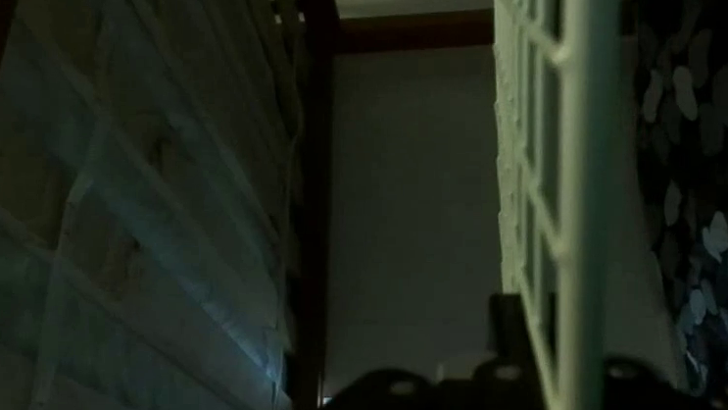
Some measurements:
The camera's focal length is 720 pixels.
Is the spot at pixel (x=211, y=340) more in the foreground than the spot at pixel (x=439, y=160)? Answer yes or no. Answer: yes
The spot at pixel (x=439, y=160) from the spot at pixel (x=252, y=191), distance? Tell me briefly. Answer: ~59.4 cm
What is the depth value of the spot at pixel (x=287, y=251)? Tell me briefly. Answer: It's 130.0 cm away.
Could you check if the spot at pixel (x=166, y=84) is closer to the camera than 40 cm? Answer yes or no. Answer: no
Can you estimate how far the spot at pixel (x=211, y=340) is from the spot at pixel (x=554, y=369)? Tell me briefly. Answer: Somewhere around 80.1 cm.
